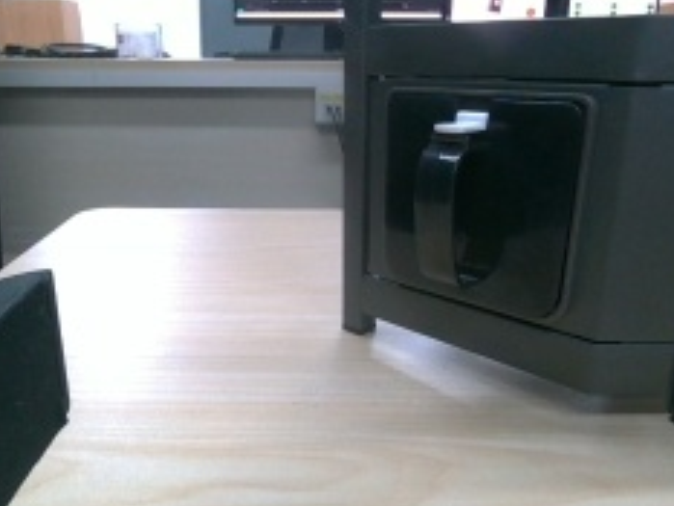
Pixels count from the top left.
Distance (the surface at [117, 414], the surface at [224, 73]):
1.487 m
Distance (the surface at [290, 166], the surface at [510, 96]):
1.503 m
the surface at [533, 319] depth estimate:
0.158 m
direct distance the surface at [452, 351]–the surface at [322, 203]:
1.478 m
depth excess of the surface at [224, 73] over the surface at [117, 414]:
1.387 m
